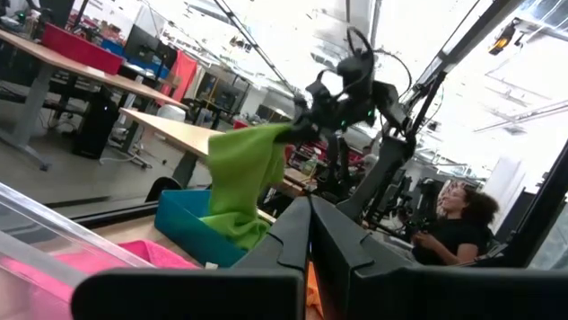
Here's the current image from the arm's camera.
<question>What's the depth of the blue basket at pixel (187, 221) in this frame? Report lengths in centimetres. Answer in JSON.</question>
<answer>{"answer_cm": 53}</answer>
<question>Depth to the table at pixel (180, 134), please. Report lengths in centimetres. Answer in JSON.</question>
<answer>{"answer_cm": 172}</answer>
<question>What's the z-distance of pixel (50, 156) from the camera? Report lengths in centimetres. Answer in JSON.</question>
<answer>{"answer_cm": 261}</answer>
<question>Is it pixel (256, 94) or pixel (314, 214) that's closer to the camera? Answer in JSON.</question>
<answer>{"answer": "pixel (314, 214)"}</answer>
